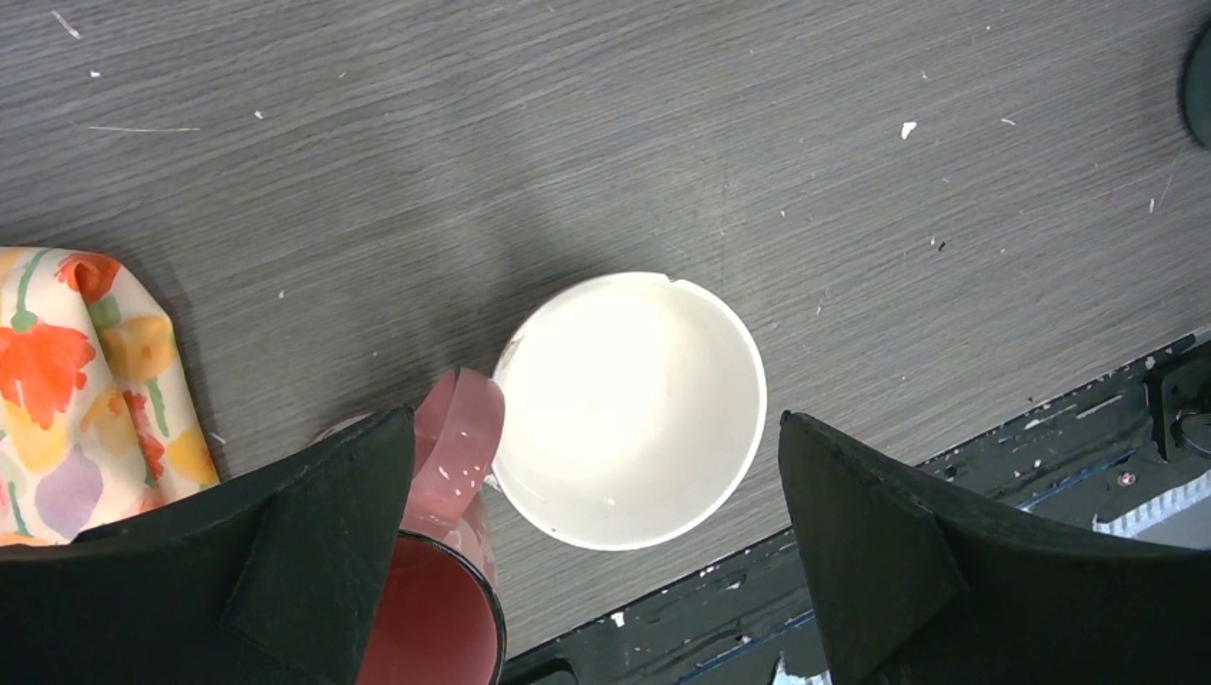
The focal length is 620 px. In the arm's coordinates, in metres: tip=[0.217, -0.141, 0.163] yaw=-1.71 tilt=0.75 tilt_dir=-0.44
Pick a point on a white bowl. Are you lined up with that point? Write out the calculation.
White bowl: pixel (629, 374)
Where the gripper would land if lowered vertically: (517, 335)
Offset right in the image ≈ 0.052 m
Offset up in the image ≈ -0.020 m
Image right, in the arm's axes = (cos(yaw), sin(yaw)) = (cos(-1.71), sin(-1.71)) = (-0.139, -0.990)
Image up, in the arm's axes = (-sin(yaw), cos(yaw)) = (0.990, -0.139)
Move = offset right · image right + offset up · image up = 0.052 · (-0.139, -0.990) + (-0.020) · (0.990, -0.139) = (-0.027, -0.049) m
Target = tip + move = (0.217, -0.141) + (-0.027, -0.049) = (0.190, -0.190) m
Distance to move = √((-0.027)² + (-0.049)²) = 0.056 m
Lined up (within 0.02 m)? 0.056 ≥ 0.02, so no
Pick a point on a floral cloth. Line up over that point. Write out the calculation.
Floral cloth: pixel (103, 443)
Where the gripper would land if lowered vertically: (517, 335)
Offset right in the image ≈ -0.154 m
Offset up in the image ≈ -0.028 m
Image right, in the arm's axes = (cos(yaw), sin(yaw)) = (cos(-1.71), sin(-1.71)) = (-0.139, -0.990)
Image up, in the arm's axes = (-sin(yaw), cos(yaw)) = (0.990, -0.139)
Move = offset right · image right + offset up · image up = -0.154 · (-0.139, -0.990) + (-0.028) · (0.990, -0.139) = (-0.006, 0.156) m
Target = tip + move = (0.217, -0.141) + (-0.006, 0.156) = (0.211, 0.015) m
Distance to move = √((-0.006)² + 0.156²) = 0.156 m
Lined up to begin with (within 0.02 m)? 0.156 ≥ 0.02, so no
